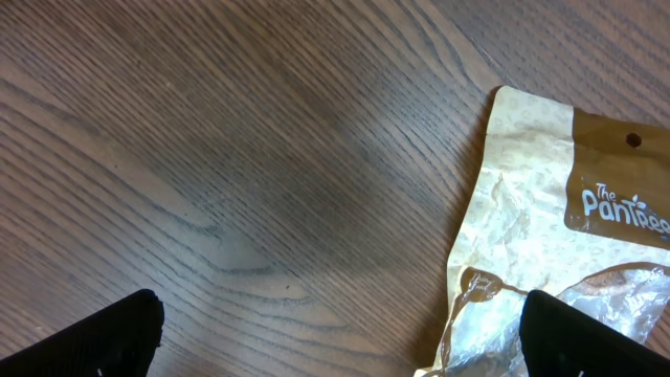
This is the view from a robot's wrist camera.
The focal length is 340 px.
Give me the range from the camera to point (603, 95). About 7.1 in.
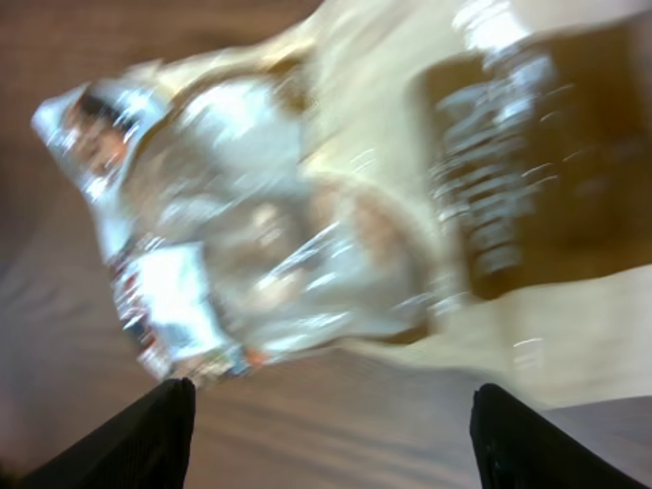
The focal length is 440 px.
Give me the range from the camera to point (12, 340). About 13.1 in.
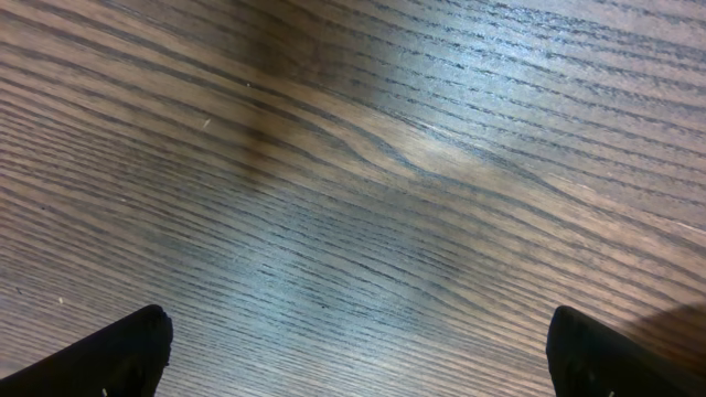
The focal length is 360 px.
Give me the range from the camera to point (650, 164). About 4.8 in.
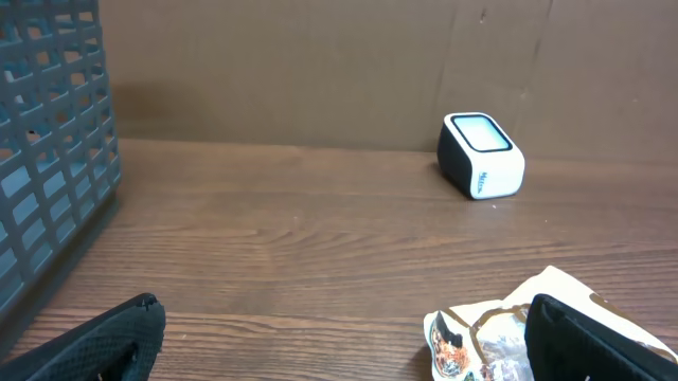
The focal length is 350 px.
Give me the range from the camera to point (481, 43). About 21.4 in.
